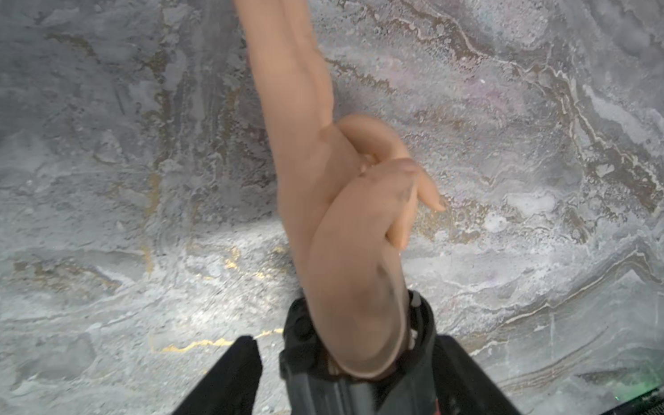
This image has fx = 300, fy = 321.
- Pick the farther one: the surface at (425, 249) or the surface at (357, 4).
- The surface at (425, 249)
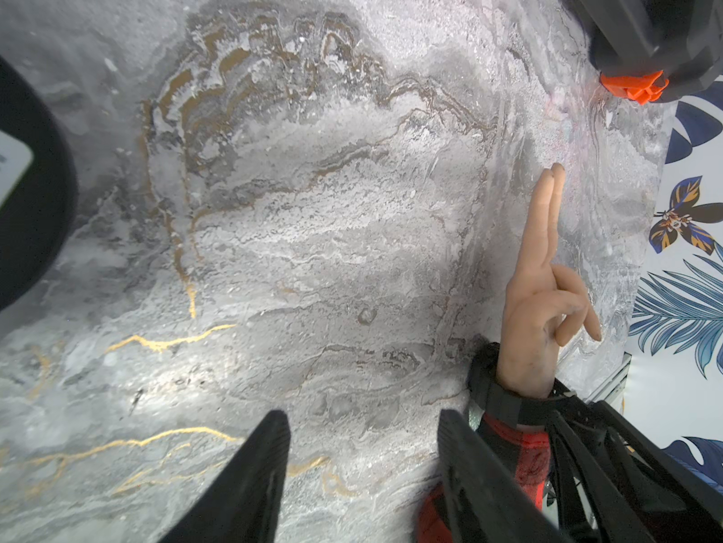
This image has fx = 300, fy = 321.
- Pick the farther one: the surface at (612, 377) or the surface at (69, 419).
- The surface at (612, 377)
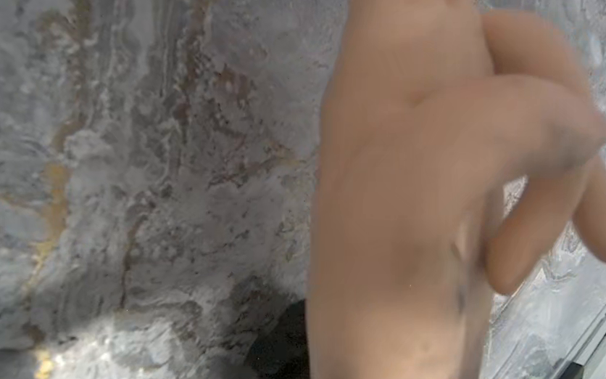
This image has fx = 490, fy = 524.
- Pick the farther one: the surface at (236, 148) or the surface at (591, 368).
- The surface at (591, 368)
